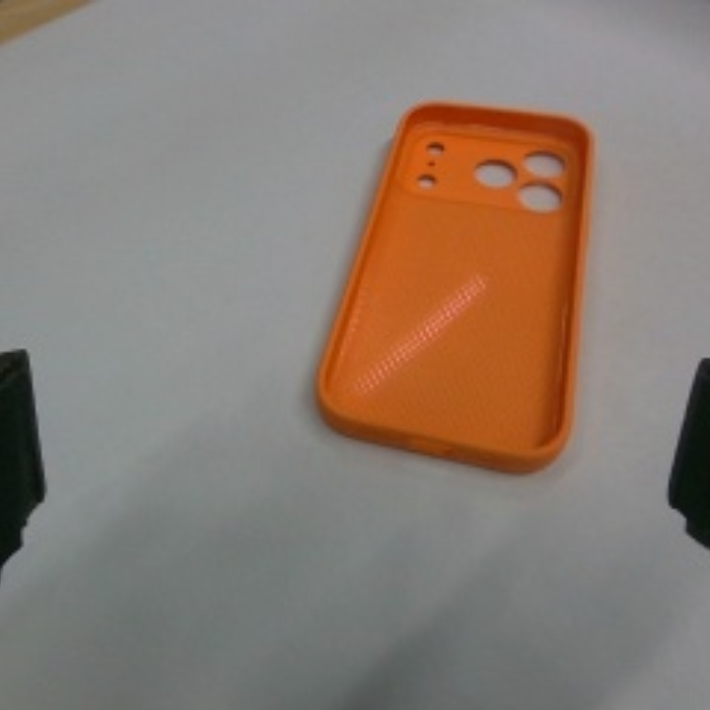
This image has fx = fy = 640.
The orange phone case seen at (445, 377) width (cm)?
7.6 cm.

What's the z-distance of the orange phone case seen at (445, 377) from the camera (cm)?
20.3 cm.

